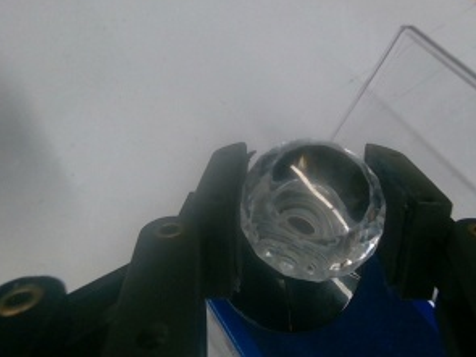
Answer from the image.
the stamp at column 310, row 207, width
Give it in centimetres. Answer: ~3.1 centimetres
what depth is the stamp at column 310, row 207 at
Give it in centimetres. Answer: ~8.4 centimetres
